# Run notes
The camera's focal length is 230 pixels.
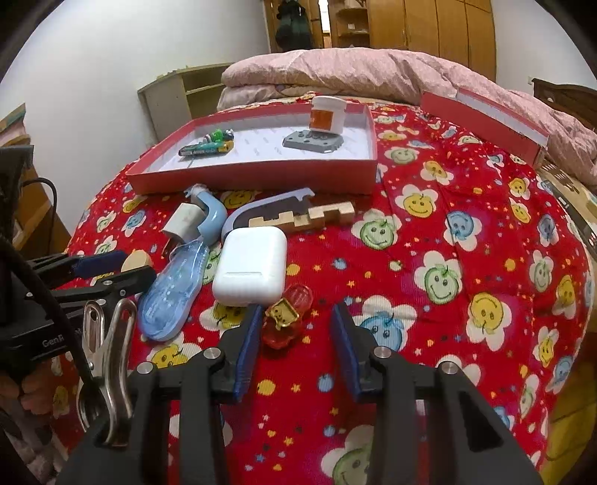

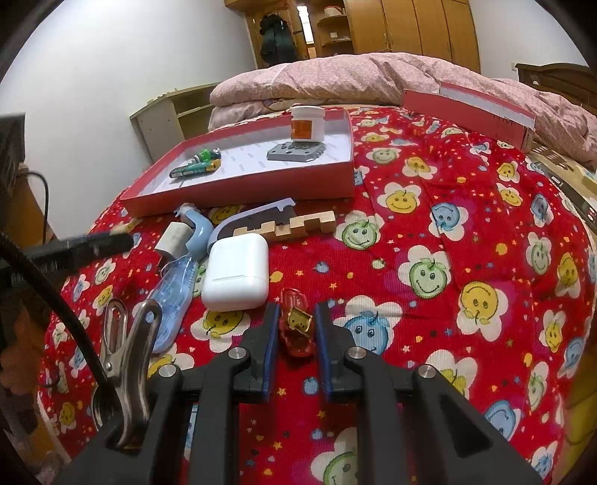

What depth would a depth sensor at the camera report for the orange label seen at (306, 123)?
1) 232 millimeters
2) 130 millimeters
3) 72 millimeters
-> 1
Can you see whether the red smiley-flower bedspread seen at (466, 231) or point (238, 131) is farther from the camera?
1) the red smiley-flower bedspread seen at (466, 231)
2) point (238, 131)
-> 2
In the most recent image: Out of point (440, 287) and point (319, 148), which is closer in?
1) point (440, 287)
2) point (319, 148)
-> 1
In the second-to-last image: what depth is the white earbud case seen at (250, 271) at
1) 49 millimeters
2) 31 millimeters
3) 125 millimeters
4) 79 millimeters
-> 3
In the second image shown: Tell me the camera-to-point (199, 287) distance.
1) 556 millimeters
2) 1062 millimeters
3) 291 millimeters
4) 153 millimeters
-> 4
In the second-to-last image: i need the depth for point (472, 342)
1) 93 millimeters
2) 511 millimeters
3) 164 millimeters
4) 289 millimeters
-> 1
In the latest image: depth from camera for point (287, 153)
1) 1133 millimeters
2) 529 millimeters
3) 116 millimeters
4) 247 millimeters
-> 4
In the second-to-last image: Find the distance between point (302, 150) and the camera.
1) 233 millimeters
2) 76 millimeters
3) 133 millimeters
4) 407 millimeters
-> 1
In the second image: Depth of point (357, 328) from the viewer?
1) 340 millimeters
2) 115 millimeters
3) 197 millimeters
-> 2
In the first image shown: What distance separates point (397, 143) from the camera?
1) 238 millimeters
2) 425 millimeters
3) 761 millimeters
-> 1
